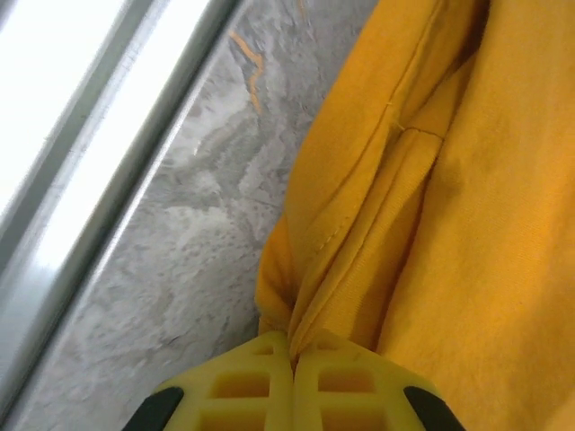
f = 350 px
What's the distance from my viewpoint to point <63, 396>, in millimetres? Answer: 97
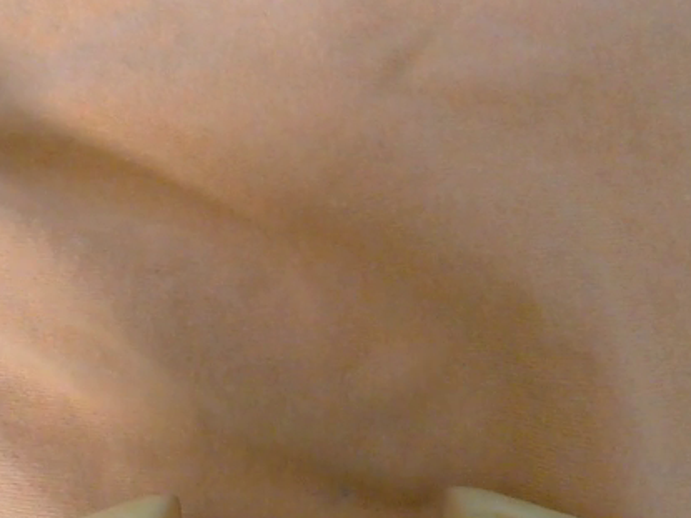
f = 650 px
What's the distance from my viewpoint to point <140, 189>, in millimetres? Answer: 104
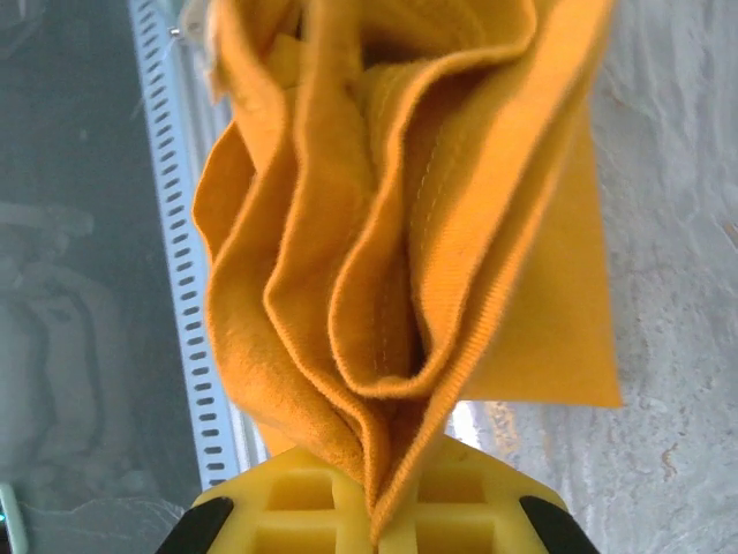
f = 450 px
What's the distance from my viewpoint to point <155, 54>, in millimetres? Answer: 352
